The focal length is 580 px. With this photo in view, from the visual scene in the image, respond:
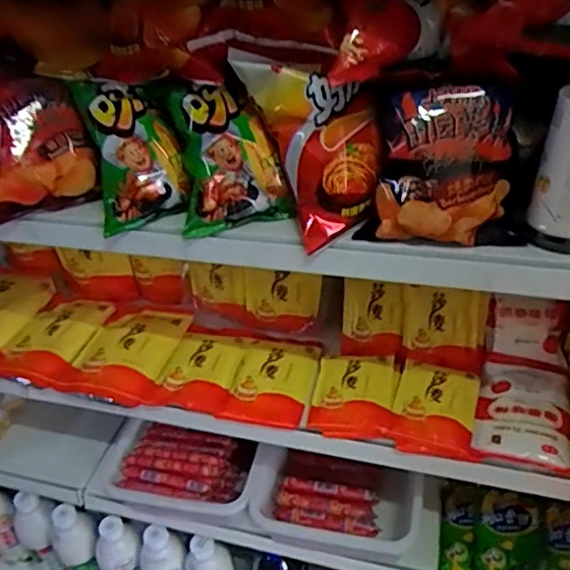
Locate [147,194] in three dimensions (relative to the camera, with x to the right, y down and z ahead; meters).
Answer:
(-0.155, -0.102, 0.655)

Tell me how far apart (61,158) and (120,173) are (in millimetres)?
95

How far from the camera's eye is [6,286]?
1.168 m

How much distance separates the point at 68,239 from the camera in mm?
685

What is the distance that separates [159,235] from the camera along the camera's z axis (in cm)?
64.5

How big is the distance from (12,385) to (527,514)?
2.753 ft

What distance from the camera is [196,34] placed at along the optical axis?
0.582 meters

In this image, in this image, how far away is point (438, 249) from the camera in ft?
1.823

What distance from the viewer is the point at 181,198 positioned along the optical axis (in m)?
0.660

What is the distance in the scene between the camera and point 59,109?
69.4 centimetres

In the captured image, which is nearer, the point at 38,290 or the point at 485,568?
the point at 485,568

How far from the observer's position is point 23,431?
4.265 feet

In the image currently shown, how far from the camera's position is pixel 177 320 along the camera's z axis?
39.43 inches

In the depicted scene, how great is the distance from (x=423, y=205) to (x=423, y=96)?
3.80 inches

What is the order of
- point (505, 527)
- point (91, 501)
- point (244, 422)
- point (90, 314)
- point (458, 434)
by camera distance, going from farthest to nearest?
point (91, 501), point (90, 314), point (505, 527), point (244, 422), point (458, 434)

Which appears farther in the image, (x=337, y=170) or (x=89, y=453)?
(x=89, y=453)

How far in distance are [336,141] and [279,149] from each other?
0.229ft

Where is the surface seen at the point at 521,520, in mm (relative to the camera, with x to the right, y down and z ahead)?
(359, 358, 890)

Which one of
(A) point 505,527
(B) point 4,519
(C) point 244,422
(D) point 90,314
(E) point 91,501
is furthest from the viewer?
(B) point 4,519

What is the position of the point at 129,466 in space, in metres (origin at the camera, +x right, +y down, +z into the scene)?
(-0.279, 0.327, 1.052)

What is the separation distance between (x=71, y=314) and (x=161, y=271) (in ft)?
0.625

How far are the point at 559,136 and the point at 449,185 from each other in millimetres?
96

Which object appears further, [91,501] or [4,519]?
[4,519]
